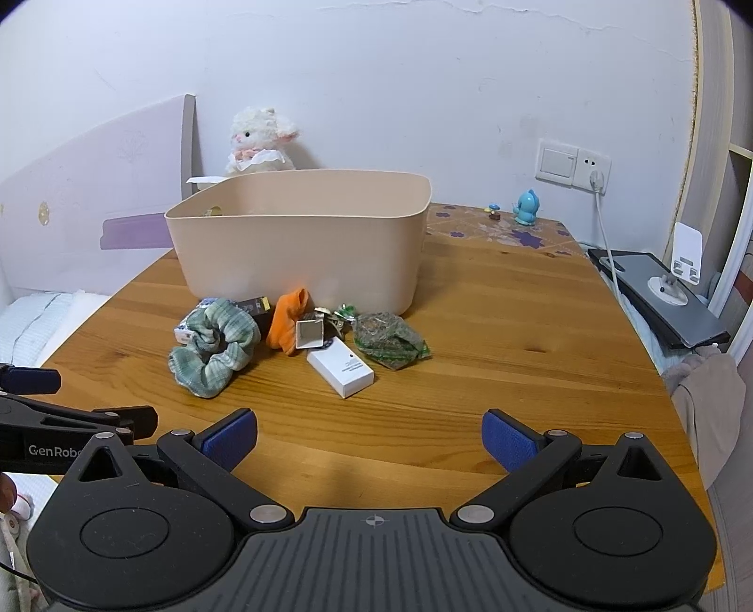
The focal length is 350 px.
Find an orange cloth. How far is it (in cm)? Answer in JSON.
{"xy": [287, 320], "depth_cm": 32.6}
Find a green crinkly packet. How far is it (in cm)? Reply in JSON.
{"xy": [388, 342], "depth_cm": 30.9}
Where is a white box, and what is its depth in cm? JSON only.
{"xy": [340, 366], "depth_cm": 29.9}
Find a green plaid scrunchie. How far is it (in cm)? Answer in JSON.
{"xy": [214, 351], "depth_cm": 31.5}
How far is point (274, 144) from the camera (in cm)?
62.5
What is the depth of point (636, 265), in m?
0.604
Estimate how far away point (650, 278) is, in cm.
56.4
